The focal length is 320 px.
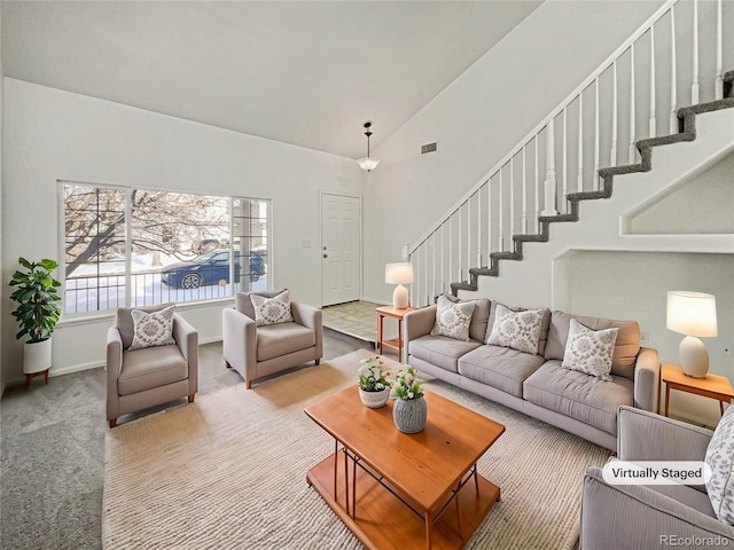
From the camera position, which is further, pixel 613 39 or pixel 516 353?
pixel 613 39

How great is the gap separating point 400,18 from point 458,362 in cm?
375

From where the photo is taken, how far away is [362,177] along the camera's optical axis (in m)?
6.43

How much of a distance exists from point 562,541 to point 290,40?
458 cm

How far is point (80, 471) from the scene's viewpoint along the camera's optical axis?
2.02 metres

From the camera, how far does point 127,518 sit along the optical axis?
65.6 inches

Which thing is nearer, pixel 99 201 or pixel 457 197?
pixel 99 201

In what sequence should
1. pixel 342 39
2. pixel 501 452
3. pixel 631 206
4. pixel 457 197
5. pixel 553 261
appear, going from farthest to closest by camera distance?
pixel 457 197, pixel 342 39, pixel 553 261, pixel 631 206, pixel 501 452

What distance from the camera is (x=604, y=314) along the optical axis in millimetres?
3232

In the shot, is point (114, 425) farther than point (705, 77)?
No

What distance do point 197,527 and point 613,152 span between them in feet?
13.1

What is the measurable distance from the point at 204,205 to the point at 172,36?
2.02 metres

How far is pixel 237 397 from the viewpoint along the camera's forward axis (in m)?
2.94

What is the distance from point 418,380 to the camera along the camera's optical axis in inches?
68.9

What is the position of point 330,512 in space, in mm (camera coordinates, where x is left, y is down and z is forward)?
(191, 1256, 1704)

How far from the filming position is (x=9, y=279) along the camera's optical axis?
10.3ft

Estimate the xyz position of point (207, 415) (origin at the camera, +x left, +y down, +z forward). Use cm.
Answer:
(130, 115, 263)

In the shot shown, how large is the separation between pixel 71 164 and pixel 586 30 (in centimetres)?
588

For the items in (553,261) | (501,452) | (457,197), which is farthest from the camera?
(457,197)

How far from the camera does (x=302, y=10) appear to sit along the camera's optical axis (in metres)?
3.18

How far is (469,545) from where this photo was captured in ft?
4.99

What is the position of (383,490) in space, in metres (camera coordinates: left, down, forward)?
(-0.09, 1.19, 1.78)

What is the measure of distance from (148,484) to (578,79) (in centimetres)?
547
